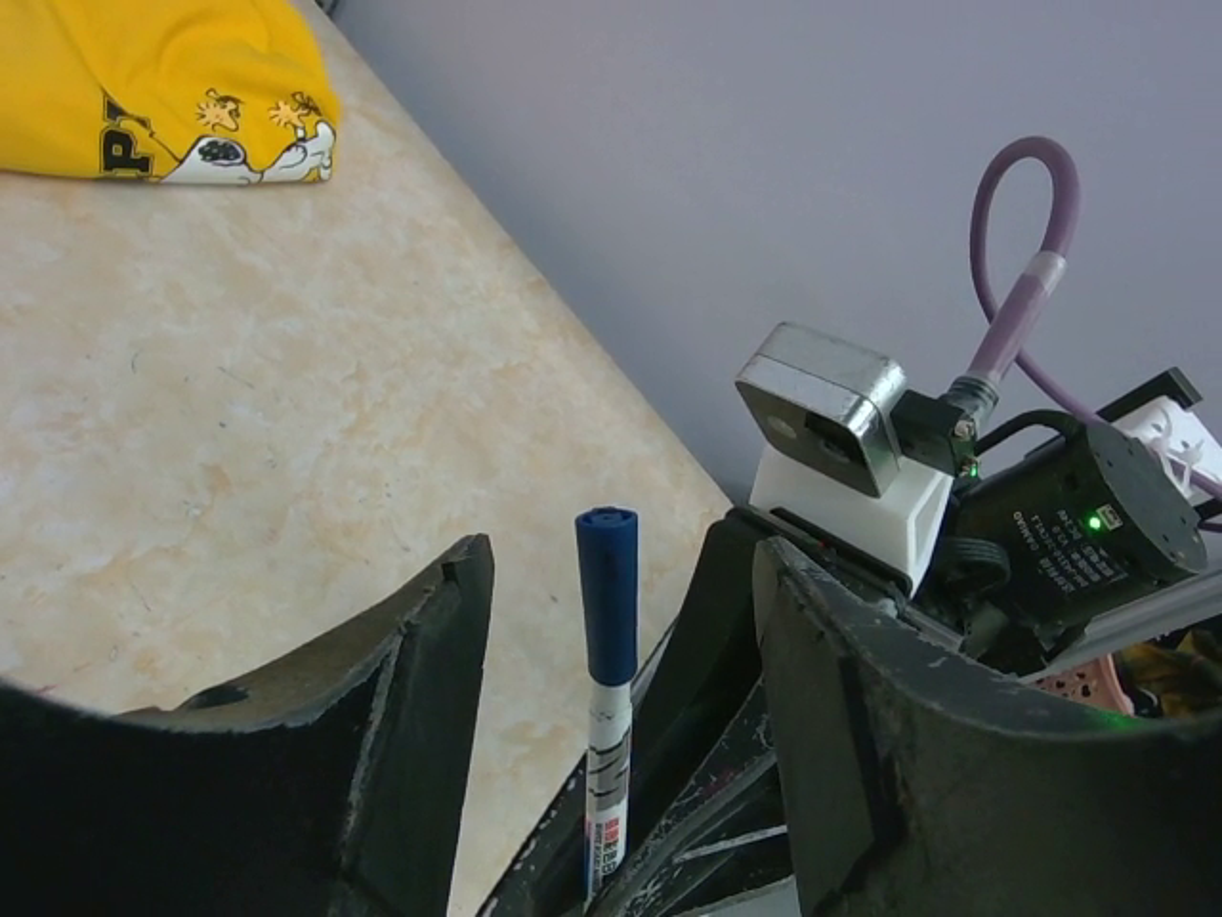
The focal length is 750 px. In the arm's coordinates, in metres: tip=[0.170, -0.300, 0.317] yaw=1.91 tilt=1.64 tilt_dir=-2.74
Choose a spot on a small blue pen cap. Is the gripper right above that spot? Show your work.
Small blue pen cap: at (604, 530)
Spot straight below the gripper: (198, 894)
Offset right in the picture ≈ -0.012 m, ignoring height (the point only appears right of the landing spot because of the viewpoint)
Offset up in the picture ≈ -0.005 m, ignoring height (the point only appears above the landing spot because of the viewpoint)
Picture right, in the arm's axes = (cos(yaw), sin(yaw)) = (cos(1.91), sin(1.91)) = (-0.333, 0.943)
Picture up, in the arm's axes = (-sin(yaw), cos(yaw)) = (-0.943, -0.333)
Move = offset right × picture right + offset up × picture up = -0.012 × (-0.333, 0.943) + (-0.005) × (-0.943, -0.333) = (0.009, -0.010) m
Target = tip + move = (0.170, -0.300) + (0.009, -0.010) = (0.179, -0.310) m
Distance to move = √(0.009² + (-0.010)²) = 0.013 m
Lined up (within 0.02 m)? 0.013 < 0.02, so yes
